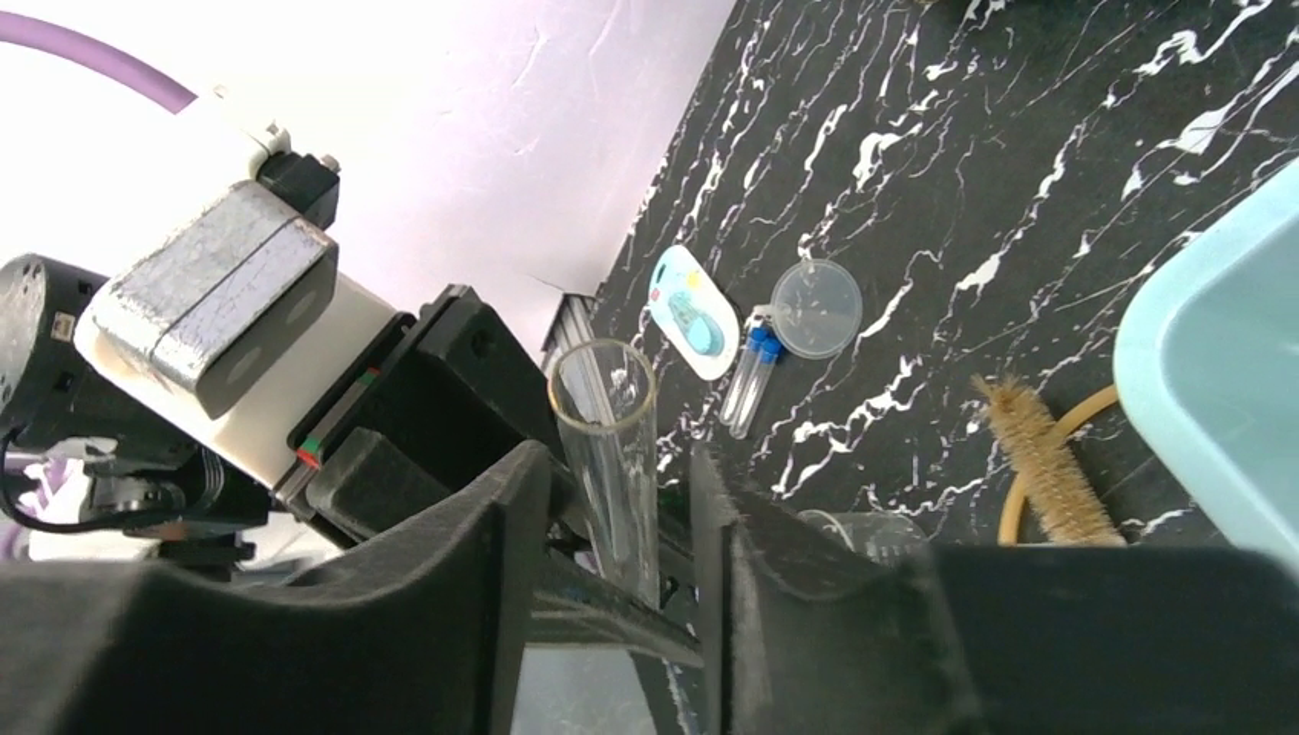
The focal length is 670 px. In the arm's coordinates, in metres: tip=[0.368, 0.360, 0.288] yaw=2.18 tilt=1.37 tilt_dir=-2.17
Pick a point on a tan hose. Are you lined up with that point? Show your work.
Tan hose: at (1071, 420)
Where the gripper would land if lowered vertically: (1168, 501)
Gap right in the picture ≈ -0.030 m
Gap up in the picture ≈ 0.041 m
Picture right, in the arm's axes = (cos(yaw), sin(yaw)) = (cos(2.18), sin(2.18)) = (-0.572, 0.820)
Picture up, in the arm's axes = (-sin(yaw), cos(yaw)) = (-0.820, -0.572)
Move = gap right * picture right + gap up * picture up = -0.030 * (-0.572, 0.820) + 0.041 * (-0.820, -0.572) = (-0.016, -0.048) m
Goal = tip + move = (0.368, 0.360) + (-0.016, -0.048) = (0.352, 0.312) m
Distance to move = sqrt((-0.016)^2 + (-0.048)^2) = 0.051 m
Lined up (within 0.02 m)? 0.051 >= 0.02, so no
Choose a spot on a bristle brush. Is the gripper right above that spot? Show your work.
Bristle brush: at (1071, 513)
Where the gripper would land if lowered vertically: (1168, 501)
Gap right in the picture ≈ -0.030 m
Gap up in the picture ≈ -0.003 m
Picture right, in the arm's axes = (cos(yaw), sin(yaw)) = (cos(2.18), sin(2.18)) = (-0.572, 0.820)
Picture up, in the arm's axes = (-sin(yaw), cos(yaw)) = (-0.820, -0.572)
Move = gap right * picture right + gap up * picture up = -0.030 * (-0.572, 0.820) + (-0.003) * (-0.820, -0.572) = (0.020, -0.023) m
Goal = tip + move = (0.368, 0.360) + (0.020, -0.023) = (0.388, 0.337) m
Distance to move = sqrt(0.020^2 + (-0.023)^2) = 0.030 m
Lined up (within 0.02 m)? 0.030 >= 0.02, so no
